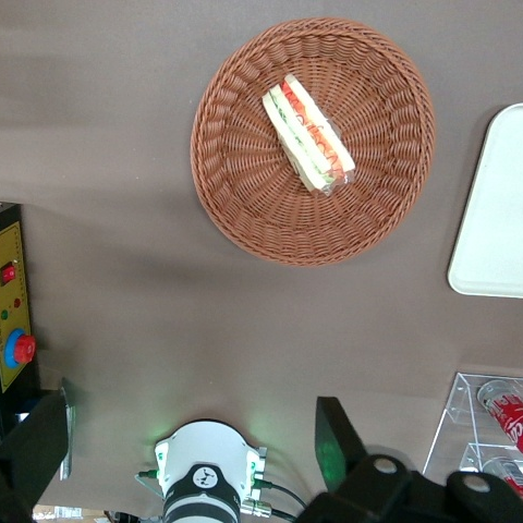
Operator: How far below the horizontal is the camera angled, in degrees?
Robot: 68
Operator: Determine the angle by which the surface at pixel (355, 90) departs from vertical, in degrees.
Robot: 85
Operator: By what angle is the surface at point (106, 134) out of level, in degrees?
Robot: 0
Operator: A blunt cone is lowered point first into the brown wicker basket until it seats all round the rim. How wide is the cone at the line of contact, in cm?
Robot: 27
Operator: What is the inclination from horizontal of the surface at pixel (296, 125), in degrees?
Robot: 43
